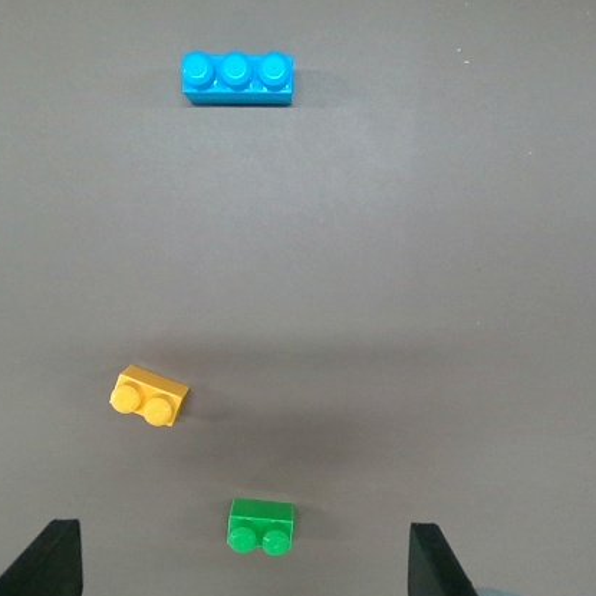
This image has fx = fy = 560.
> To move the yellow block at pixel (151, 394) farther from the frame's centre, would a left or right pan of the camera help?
right
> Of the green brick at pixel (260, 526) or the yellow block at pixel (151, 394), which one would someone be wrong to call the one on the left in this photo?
the green brick
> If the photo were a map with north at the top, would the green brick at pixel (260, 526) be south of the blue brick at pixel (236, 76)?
yes
